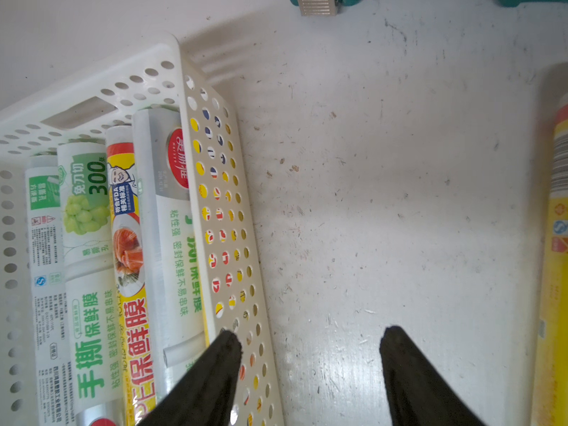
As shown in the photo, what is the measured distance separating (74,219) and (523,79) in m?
0.39

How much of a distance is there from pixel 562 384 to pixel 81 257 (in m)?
0.36

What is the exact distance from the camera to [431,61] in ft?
0.59

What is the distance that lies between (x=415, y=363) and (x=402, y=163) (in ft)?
0.48

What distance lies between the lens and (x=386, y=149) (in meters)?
0.19

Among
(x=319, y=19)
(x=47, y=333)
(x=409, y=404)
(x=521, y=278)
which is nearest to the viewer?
(x=409, y=404)

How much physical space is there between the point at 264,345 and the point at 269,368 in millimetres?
19

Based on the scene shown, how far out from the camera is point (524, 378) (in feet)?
0.50

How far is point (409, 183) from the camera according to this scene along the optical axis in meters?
0.18

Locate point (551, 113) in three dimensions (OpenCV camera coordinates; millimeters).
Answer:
(189, -65, 151)

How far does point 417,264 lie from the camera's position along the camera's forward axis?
17.8 centimetres

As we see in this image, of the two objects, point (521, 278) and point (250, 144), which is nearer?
point (521, 278)

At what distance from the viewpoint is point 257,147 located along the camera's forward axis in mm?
228

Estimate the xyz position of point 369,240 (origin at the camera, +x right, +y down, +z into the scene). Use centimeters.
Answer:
(7.1, 2.1, 19.1)

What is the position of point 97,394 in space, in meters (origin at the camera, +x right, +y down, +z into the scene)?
(-0.158, 0.144, 0.222)

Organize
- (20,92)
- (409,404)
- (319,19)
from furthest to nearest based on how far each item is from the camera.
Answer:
1. (20,92)
2. (319,19)
3. (409,404)

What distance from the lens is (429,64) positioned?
18.0 centimetres

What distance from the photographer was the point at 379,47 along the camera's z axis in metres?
0.19

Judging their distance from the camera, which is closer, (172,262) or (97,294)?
(172,262)

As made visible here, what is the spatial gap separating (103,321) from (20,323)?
4.37 inches

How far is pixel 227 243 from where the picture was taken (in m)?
0.17
